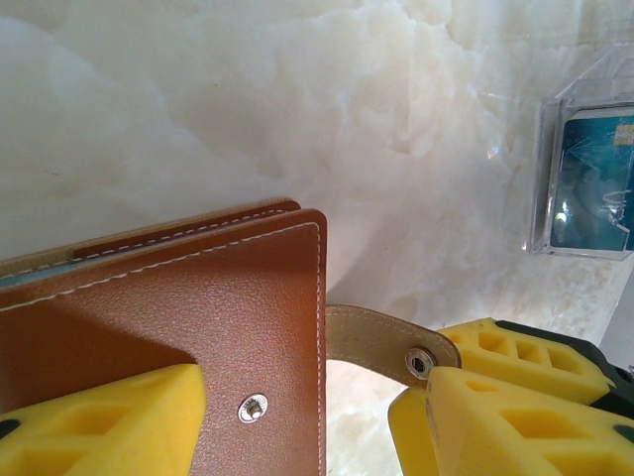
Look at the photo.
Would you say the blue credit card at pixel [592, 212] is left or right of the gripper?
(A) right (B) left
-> (A)
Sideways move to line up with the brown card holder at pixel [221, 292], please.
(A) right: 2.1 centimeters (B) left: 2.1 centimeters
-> (B)
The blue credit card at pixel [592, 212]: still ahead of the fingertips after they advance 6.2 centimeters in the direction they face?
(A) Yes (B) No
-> (A)
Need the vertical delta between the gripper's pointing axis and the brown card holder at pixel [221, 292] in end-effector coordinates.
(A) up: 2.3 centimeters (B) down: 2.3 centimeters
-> (A)
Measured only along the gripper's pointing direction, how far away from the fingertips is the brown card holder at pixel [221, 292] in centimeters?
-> 0.5 centimeters
